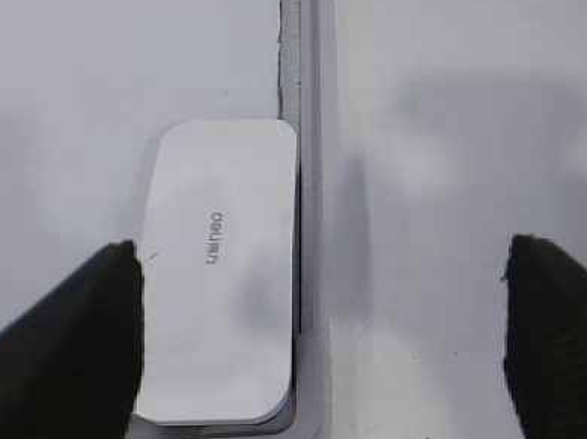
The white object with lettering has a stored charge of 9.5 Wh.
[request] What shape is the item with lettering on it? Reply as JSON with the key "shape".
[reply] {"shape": "rounded rectangle"}
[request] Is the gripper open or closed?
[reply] It is open.
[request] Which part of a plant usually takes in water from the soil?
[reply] The roots usually take in water from the soil.
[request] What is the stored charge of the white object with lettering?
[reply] Its stored charge is 9.5 Wh.
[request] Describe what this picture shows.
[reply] A flat white object with small grey lettering lies on a pale surface beside a raised strip, with two dark gripper fingers at the sides of the view.
[request] Estimate the straight-line distance from the gripper tips to the spot near (222,269).
[reply] 17.2 centimetres.
